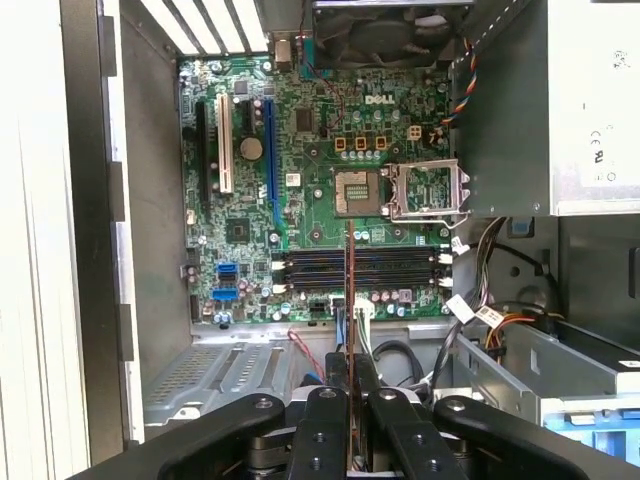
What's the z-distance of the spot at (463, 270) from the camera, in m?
0.376 meters, roughly.
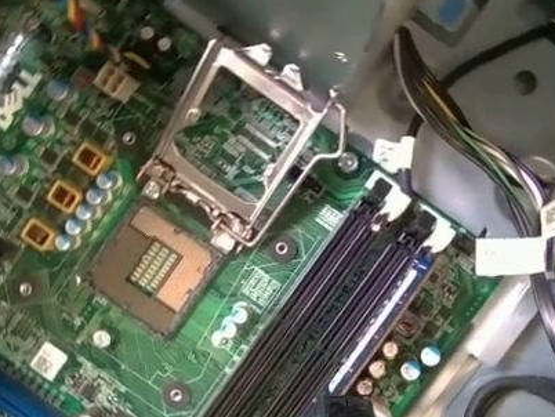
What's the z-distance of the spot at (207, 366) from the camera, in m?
0.224 meters, roughly.
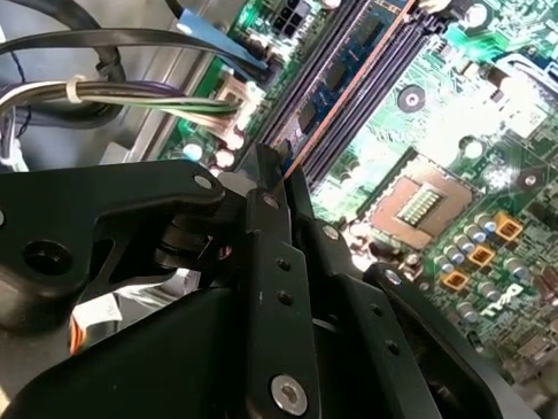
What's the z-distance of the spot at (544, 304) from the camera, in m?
0.266 meters, roughly.
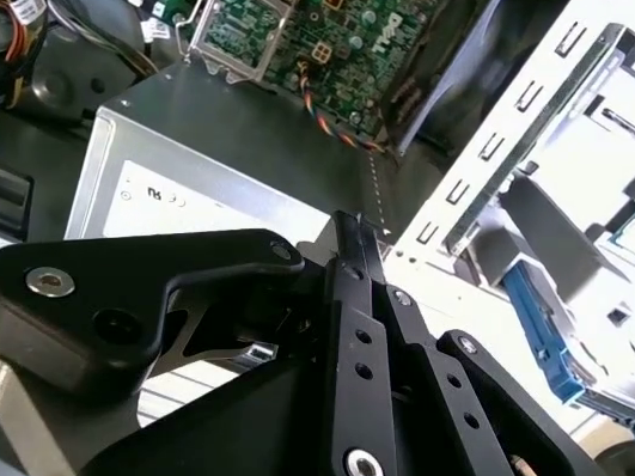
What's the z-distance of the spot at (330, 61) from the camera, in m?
0.322 meters, roughly.
